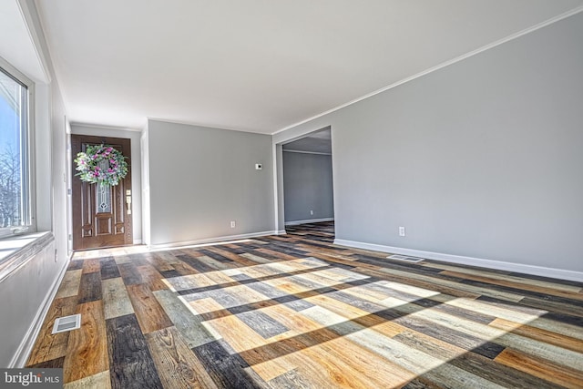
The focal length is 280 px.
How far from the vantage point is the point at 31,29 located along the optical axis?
6.18ft

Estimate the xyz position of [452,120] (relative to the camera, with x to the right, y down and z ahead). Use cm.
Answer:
(183, -84, 323)

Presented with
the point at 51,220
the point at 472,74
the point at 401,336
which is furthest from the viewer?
the point at 472,74

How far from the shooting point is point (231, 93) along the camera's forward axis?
3912 millimetres

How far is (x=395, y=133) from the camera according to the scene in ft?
12.6

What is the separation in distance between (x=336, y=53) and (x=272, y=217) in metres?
4.12

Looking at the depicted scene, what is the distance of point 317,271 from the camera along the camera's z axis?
3.16 m

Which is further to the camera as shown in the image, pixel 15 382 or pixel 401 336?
pixel 401 336

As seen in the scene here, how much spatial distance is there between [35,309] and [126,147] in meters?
4.35

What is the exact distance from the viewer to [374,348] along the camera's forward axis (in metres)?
1.53

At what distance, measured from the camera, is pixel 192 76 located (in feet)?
11.0

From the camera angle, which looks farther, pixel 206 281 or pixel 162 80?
pixel 162 80

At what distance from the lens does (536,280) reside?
2527mm

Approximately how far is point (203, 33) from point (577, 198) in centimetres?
351

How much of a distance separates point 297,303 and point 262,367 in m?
0.85

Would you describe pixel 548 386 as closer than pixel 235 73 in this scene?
Yes

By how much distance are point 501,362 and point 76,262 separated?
486cm

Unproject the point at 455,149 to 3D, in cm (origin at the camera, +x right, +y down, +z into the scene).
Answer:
(185, -51, 322)

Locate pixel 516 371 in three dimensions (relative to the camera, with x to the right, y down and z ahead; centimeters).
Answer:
(103, 81, 130)

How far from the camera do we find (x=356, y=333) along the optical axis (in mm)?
1697

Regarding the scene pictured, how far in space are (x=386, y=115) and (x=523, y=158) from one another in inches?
66.9

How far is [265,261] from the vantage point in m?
3.76

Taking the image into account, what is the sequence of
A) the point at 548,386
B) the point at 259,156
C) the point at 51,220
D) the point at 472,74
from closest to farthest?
1. the point at 548,386
2. the point at 51,220
3. the point at 472,74
4. the point at 259,156
